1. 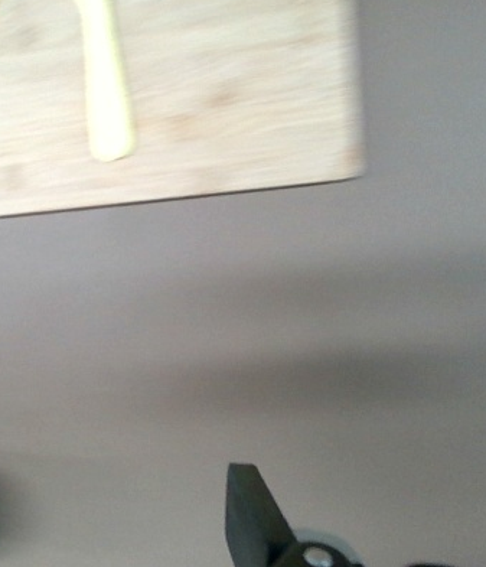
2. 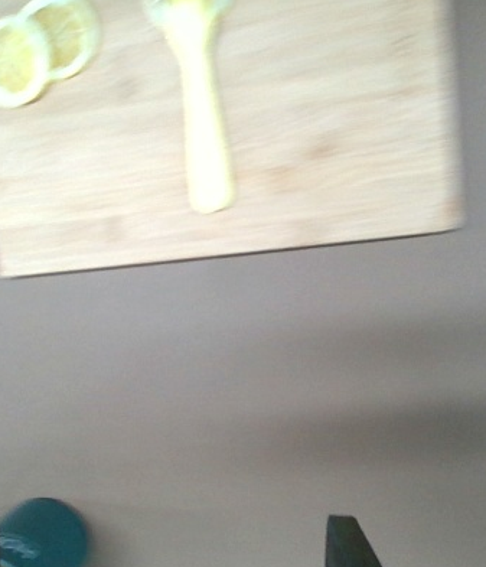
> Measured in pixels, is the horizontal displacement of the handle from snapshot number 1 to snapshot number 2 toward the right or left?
Right
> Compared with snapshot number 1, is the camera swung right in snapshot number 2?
No
